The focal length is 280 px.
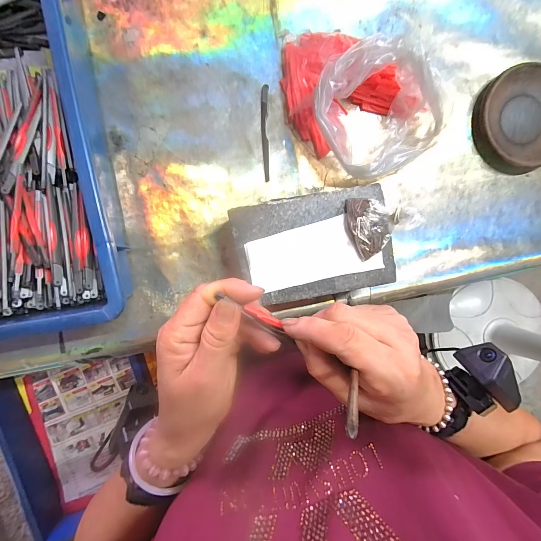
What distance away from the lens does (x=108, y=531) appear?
0.802 ft

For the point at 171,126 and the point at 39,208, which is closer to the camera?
the point at 39,208

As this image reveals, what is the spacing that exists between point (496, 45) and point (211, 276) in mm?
432

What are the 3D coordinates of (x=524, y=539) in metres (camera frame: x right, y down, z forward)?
(0.150, 0.159, 0.166)

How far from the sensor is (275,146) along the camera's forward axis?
31.8cm

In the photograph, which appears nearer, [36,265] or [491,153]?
[36,265]

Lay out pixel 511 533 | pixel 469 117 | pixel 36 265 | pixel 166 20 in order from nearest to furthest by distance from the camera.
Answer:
pixel 511 533, pixel 36 265, pixel 166 20, pixel 469 117

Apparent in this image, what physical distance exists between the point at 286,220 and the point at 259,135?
120 mm

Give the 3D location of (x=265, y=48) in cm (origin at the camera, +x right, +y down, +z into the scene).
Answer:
(-0.6, -24.7, 31.1)

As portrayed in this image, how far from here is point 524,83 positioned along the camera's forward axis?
326 millimetres

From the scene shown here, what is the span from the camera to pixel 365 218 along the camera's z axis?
0.256m

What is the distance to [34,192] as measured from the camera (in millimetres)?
263

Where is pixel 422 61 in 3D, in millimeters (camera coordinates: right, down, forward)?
(143, -196, 263)

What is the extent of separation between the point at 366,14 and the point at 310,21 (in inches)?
2.51

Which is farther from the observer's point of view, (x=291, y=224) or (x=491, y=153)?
(x=491, y=153)

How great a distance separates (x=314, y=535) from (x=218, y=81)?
0.414 m

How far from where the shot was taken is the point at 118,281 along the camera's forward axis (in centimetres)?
24.8

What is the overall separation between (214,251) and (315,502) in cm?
24.4

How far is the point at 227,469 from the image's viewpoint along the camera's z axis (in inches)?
8.83

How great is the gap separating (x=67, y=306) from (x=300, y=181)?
274mm

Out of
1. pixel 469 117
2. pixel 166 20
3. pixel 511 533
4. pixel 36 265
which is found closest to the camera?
pixel 511 533

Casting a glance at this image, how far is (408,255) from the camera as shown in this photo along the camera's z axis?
0.341 meters

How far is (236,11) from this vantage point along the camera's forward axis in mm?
307
